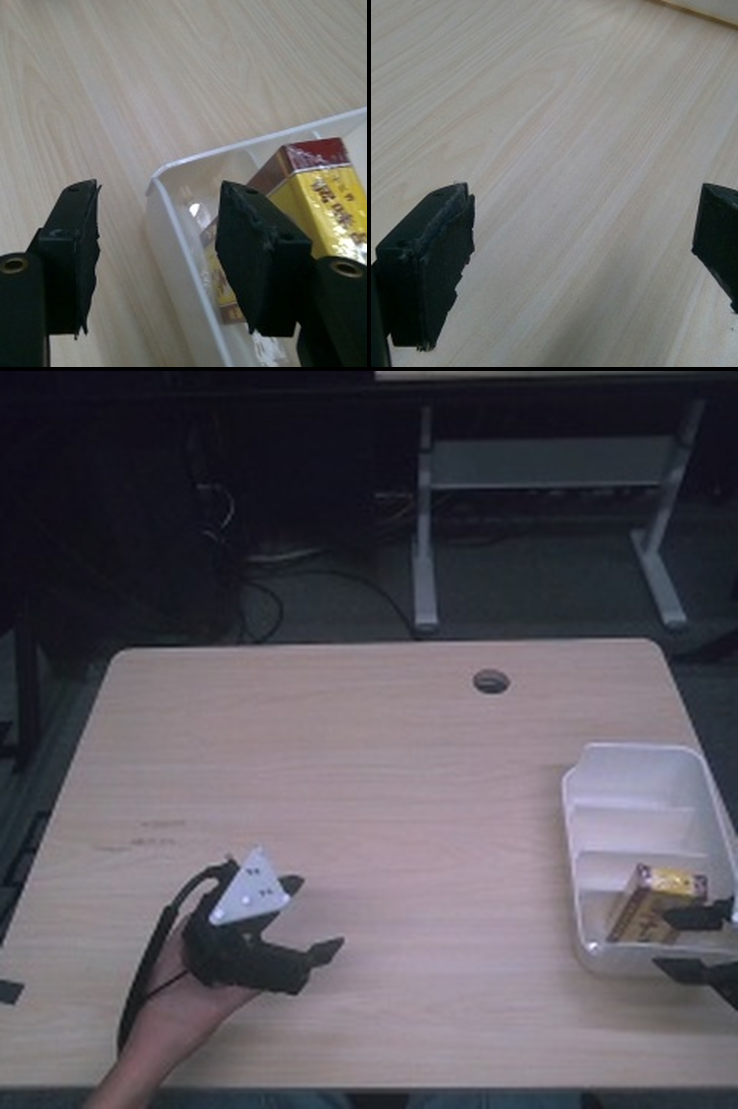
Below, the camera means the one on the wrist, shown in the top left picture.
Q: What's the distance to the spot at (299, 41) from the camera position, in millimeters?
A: That's 346 mm.
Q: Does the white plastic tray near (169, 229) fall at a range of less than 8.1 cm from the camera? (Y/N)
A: N
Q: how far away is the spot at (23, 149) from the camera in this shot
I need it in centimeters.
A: It's 23.9 cm away.
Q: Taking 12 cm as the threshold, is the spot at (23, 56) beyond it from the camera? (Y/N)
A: Y
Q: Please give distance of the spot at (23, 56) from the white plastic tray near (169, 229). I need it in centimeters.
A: About 19.8 cm apart.
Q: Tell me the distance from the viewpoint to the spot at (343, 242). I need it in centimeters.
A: Maybe 12.3 cm.
